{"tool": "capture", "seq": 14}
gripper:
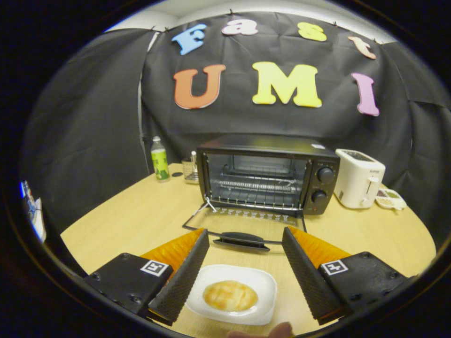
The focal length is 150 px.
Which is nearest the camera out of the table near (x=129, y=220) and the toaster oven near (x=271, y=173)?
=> the table
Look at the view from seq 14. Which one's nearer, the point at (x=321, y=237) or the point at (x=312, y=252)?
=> the point at (x=312, y=252)
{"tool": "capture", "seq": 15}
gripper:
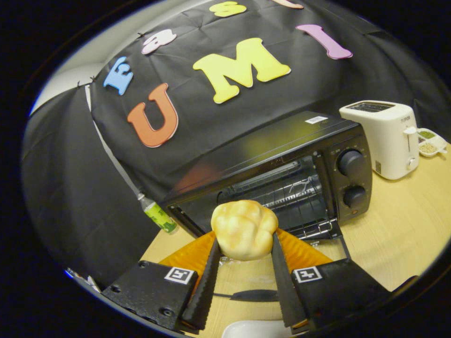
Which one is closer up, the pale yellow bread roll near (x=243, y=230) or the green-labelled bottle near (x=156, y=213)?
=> the pale yellow bread roll
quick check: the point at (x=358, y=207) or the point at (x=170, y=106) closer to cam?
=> the point at (x=358, y=207)
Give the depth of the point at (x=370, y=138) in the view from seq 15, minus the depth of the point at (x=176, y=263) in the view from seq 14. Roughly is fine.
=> 0.11 meters
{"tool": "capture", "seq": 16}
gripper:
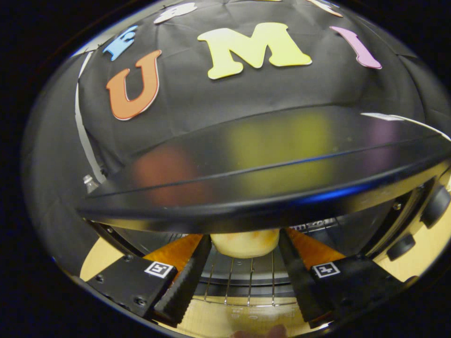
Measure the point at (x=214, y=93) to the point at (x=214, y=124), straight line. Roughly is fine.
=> 0.11 meters
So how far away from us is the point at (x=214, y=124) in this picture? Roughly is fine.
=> 0.43 meters
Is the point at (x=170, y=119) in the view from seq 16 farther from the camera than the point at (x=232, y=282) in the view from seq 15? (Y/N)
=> Y
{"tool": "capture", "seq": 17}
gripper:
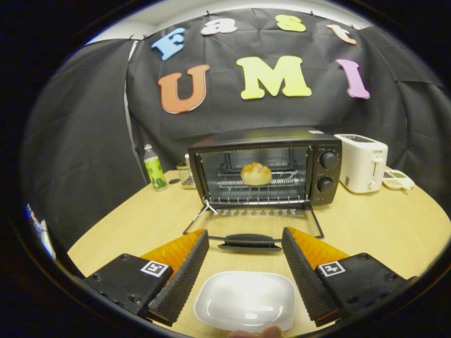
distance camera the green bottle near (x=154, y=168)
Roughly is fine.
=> 0.53 meters
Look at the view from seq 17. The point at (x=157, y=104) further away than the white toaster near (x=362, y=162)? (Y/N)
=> Y
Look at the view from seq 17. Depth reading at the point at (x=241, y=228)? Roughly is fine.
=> 0.31 meters
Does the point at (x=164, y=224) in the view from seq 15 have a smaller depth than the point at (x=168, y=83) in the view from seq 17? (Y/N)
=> Y
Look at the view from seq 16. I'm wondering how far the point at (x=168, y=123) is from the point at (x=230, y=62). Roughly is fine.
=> 0.30 meters
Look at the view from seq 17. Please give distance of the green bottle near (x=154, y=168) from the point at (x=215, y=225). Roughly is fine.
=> 0.35 meters
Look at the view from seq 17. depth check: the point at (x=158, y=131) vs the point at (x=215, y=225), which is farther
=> the point at (x=158, y=131)
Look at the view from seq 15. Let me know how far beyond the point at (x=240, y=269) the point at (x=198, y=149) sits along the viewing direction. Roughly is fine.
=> 0.40 meters
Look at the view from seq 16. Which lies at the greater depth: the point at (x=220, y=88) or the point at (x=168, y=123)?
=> the point at (x=168, y=123)
